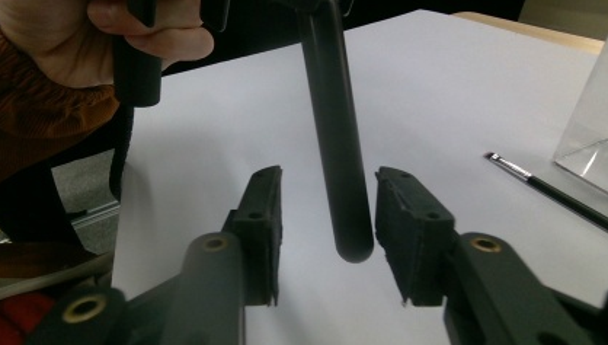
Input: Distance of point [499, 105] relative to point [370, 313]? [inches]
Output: 9.4in.
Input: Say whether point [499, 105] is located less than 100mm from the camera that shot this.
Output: No.
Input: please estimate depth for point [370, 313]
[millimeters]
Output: 165mm.
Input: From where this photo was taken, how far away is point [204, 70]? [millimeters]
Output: 473mm.
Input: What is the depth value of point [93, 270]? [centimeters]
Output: 33.2cm.
